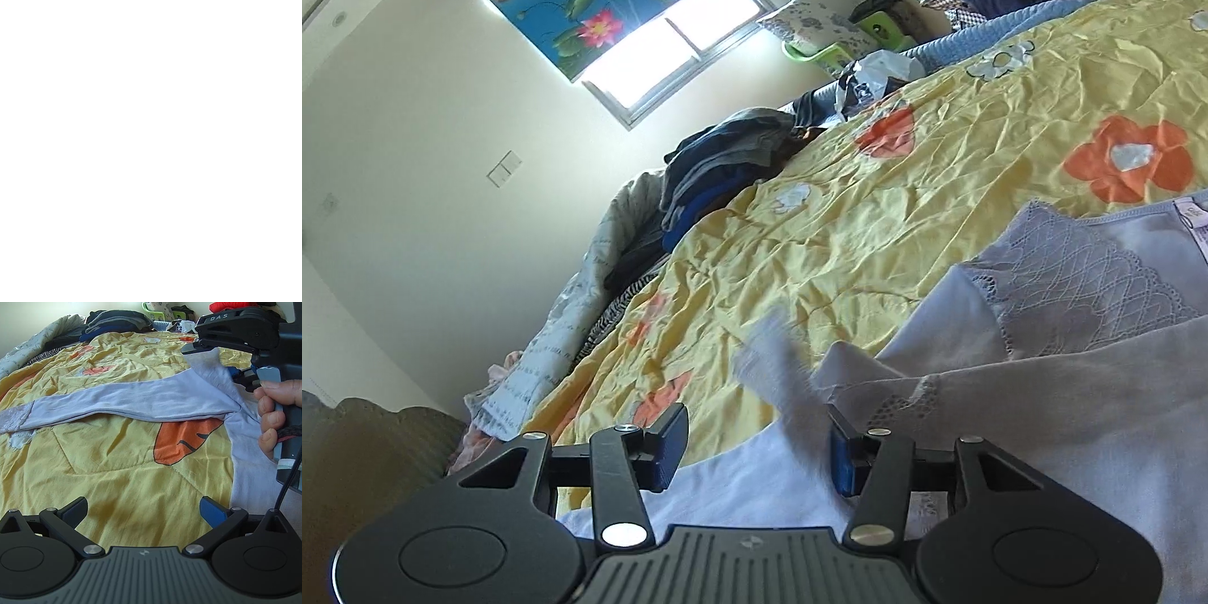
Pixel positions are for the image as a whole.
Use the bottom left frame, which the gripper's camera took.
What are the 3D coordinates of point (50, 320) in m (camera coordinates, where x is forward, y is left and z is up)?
(1.221, 1.055, 1.448)

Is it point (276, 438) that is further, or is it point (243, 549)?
point (276, 438)

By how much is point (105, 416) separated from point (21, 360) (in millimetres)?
770

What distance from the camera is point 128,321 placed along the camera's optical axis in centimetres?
56.3

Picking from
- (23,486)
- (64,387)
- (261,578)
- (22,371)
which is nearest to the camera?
(261,578)

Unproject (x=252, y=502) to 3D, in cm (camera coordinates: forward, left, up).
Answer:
(14.6, -10.1, -4.9)

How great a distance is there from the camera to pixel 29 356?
1.989 ft

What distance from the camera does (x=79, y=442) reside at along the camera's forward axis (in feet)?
0.663

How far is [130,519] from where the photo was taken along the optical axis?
5.67 inches

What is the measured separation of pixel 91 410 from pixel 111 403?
1.61 inches

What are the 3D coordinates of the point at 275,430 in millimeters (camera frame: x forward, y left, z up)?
(107, -95, 17)

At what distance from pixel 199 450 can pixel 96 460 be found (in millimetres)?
115

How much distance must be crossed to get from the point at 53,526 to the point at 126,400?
22.3cm

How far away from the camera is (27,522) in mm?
70

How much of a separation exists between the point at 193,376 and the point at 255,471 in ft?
0.613

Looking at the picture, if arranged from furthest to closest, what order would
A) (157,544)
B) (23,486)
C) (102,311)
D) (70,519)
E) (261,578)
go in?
(102,311) → (23,486) → (157,544) → (70,519) → (261,578)

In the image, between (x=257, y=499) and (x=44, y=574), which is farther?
(x=257, y=499)

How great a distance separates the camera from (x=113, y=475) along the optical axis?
17.4 centimetres

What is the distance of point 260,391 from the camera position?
0.128 metres

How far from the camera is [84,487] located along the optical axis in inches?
6.44

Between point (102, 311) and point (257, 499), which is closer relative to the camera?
point (257, 499)

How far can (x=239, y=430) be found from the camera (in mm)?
209

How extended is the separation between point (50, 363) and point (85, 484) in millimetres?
511
